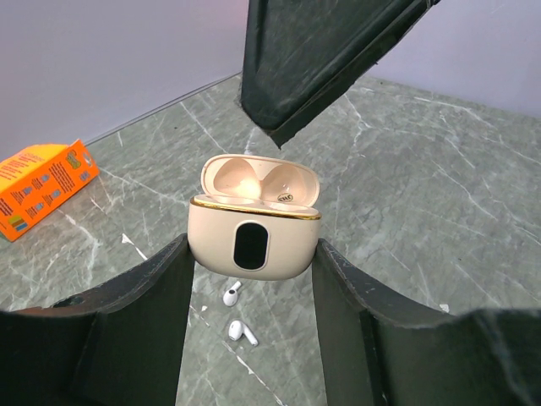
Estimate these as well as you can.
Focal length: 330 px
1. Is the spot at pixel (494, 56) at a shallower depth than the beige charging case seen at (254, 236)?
No
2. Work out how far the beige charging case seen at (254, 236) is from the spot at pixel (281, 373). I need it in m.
0.22 metres
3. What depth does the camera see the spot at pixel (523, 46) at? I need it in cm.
54 centimetres
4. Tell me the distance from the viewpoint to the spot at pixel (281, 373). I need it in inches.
12 inches
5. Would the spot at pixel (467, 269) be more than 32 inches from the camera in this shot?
No
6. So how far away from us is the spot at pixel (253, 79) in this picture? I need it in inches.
4 inches
